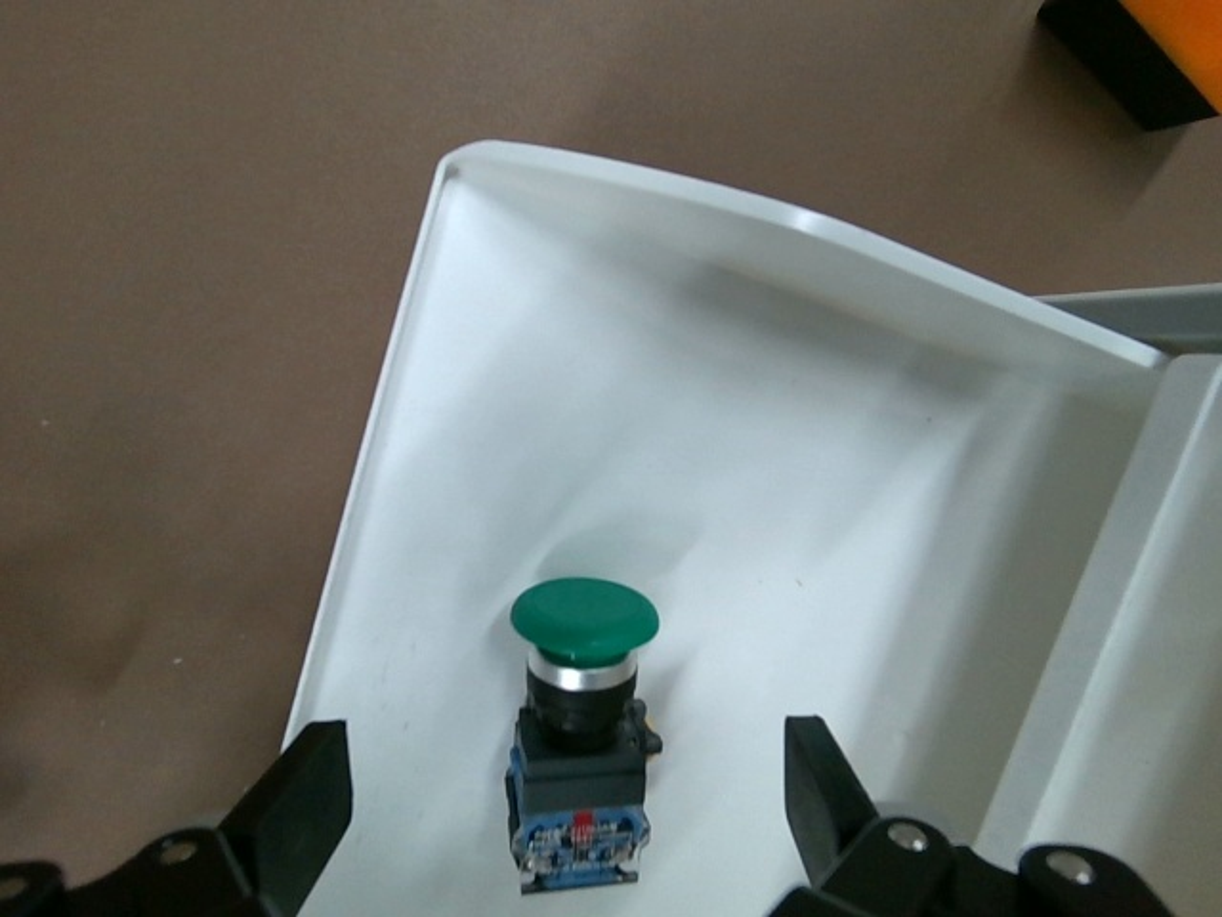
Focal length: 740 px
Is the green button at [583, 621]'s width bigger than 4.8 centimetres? No.
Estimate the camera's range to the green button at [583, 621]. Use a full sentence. From the viewpoint of this photo, the green button at [583, 621] is 18.5 centimetres away.
